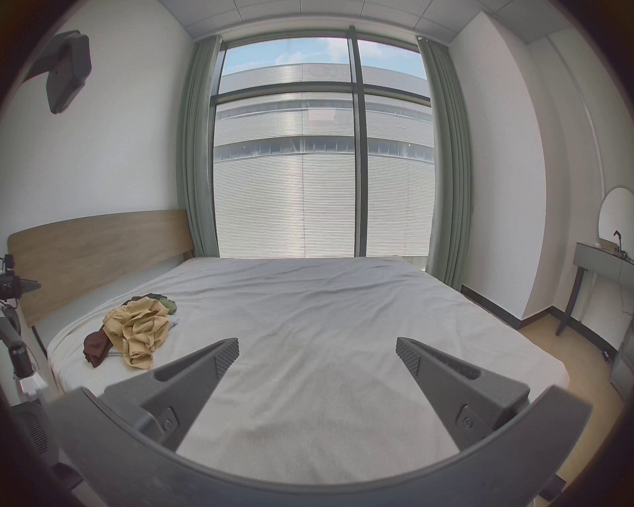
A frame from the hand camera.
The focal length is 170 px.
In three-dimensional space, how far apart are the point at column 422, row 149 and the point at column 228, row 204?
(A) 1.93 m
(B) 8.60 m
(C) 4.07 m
(A) 1.93 m
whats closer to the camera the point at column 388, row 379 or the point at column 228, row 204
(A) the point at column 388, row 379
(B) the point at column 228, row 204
(A) the point at column 388, row 379
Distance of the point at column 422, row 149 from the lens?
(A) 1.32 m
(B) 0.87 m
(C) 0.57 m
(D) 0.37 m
(A) 1.32 m
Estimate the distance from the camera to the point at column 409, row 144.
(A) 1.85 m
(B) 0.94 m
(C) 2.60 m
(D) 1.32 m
(D) 1.32 m
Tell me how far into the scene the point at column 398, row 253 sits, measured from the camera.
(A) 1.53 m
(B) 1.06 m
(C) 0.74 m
(A) 1.53 m
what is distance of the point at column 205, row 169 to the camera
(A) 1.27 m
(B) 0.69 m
(A) 1.27 m
